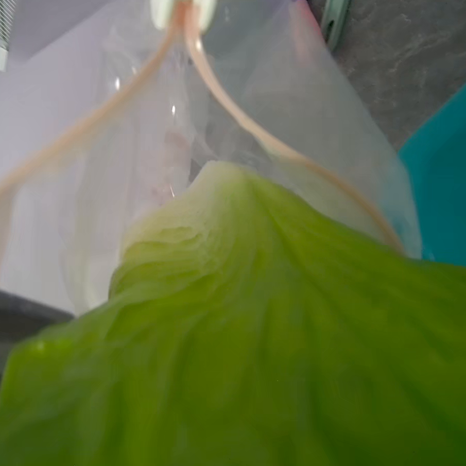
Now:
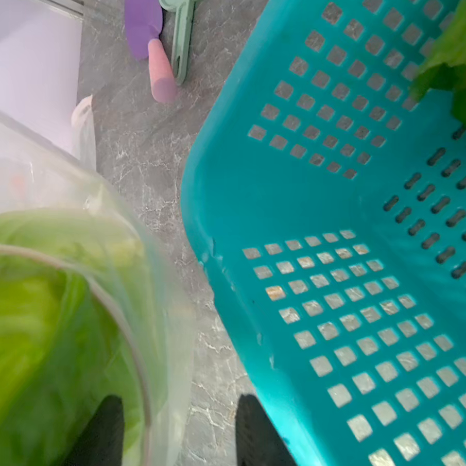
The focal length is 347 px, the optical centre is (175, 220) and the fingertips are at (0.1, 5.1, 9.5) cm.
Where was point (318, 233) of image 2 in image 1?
out of view
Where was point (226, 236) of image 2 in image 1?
[444, 246]
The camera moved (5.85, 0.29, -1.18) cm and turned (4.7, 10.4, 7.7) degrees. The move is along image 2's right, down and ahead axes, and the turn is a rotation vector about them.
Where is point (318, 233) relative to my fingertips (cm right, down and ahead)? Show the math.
Same point in image 1: out of view, so can't triangulate
Estimated depth ≈ 18.6 cm
Right of the camera = (x - centre x) × depth / focal length = (318 - 175) × 18.6 / 347 = 7.7 cm
Down from the camera = (y - centre y) × depth / focal length = (233 - 220) × 18.6 / 347 = 0.7 cm
From the fingertips = (right, down, depth) - fingertips = (7.7, 0.7, 18.6) - (0.1, 5.1, 9.5) = (7.6, -4.4, 9.1) cm
Would closing now pinch that exact spot? no
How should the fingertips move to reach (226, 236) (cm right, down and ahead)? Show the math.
Same point in image 1: (444, 246)
Lens distortion: small
Corrected for the turn = (444, 246) rotated by (-4.7, -10.4, -7.7) degrees = (359, 242)
Disparity in x = 359 - 226 = 133 px
Pixels from centre = 359 - 175 = 184 px
Depth = (focal length × move right - pixels from centre × move ahead) / disparity = (347 × 5.85 - 184 × (-1.18)) / 133 = (2029.95 - (-217.12)) / 133 = 2247.07 / 133 = 16.9 cm
Right of the camera = (x - centre x) × depth / focal length = (226 - 175) × 16.9 / 347 = 2.5 cm
Down from the camera = (y - centre y) × depth / focal length = (236 - 220) × 16.9 / 347 = 0.8 cm
From the fingertips = (right, down, depth) - fingertips = (2.5, 0.8, 16.9) - (0.1, 5.1, 9.5) = (2.4, -4.3, 7.4) cm
Would closing now pinch that exact spot? no
